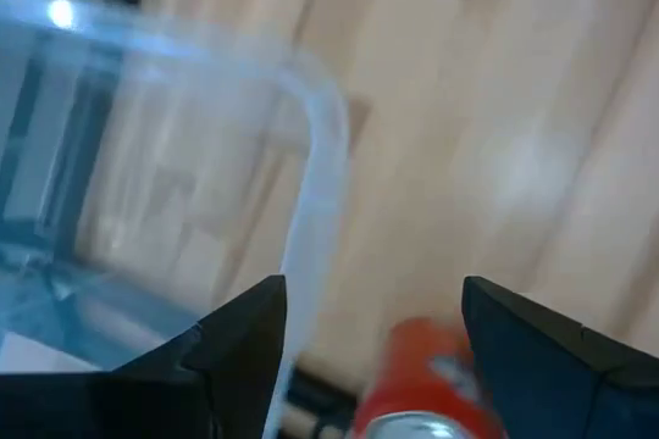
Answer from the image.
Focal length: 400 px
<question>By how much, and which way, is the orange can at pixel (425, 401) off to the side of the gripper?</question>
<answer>right 27 mm</answer>
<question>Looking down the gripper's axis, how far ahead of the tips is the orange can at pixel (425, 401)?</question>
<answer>39 mm</answer>
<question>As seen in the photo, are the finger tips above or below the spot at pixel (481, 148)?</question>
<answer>below</answer>
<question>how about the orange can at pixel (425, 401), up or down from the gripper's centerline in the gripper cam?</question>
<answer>down</answer>
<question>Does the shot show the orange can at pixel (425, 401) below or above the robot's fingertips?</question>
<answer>below</answer>
